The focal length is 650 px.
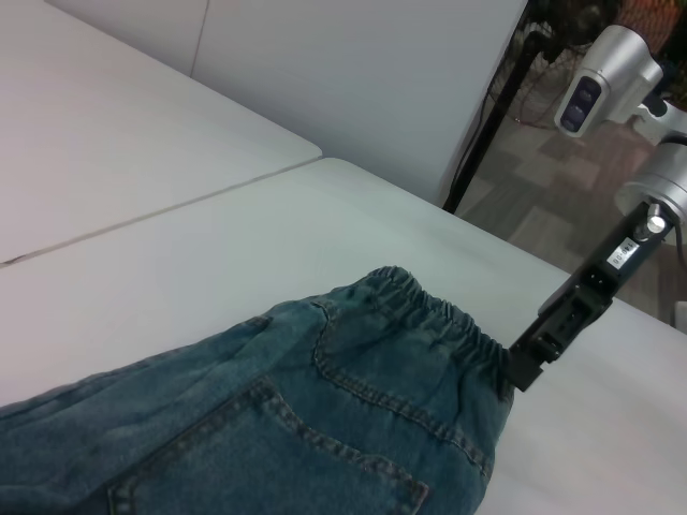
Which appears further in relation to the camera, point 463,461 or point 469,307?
point 469,307

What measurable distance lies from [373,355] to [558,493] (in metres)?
0.144

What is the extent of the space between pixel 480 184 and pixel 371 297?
2771mm

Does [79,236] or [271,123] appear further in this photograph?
[271,123]

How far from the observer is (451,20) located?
2.534ft

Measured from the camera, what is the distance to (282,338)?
41.8cm

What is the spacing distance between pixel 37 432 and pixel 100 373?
0.060 metres

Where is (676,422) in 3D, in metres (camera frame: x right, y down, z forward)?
(0.281, 0.133, 0.545)

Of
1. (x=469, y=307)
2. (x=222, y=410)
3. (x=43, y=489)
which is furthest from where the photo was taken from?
(x=469, y=307)

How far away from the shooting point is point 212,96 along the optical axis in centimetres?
87.7

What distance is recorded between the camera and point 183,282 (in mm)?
476

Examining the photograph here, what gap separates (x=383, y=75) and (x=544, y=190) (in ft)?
8.995

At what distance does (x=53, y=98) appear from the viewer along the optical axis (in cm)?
68.8

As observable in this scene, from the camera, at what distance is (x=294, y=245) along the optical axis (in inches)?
23.05

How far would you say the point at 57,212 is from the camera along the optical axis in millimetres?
500

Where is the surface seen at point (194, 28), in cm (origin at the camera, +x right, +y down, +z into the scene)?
(-19.6, -32.6, 91.7)

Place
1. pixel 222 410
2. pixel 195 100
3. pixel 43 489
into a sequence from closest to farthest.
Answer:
pixel 43 489
pixel 222 410
pixel 195 100

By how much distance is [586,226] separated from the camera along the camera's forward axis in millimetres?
3101

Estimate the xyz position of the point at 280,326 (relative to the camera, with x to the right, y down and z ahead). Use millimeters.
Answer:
(-36, 43, 429)

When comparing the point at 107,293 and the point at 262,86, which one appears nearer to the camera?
the point at 107,293

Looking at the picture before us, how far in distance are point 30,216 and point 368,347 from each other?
0.265 metres

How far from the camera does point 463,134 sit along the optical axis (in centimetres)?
80.9

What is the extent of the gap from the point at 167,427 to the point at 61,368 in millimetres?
75
